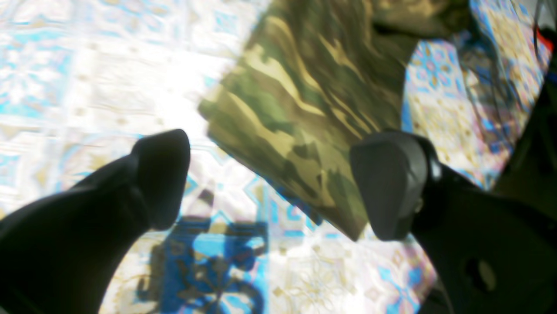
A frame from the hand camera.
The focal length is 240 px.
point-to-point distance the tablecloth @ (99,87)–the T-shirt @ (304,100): 200 millimeters
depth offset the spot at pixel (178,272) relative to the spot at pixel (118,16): -44 millimeters
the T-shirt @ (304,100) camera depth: 261 millimeters
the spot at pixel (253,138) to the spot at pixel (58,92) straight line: 179 millimeters
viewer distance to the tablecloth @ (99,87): 220 millimeters
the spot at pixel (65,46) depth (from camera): 221 millimeters
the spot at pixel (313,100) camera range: 264 millimeters
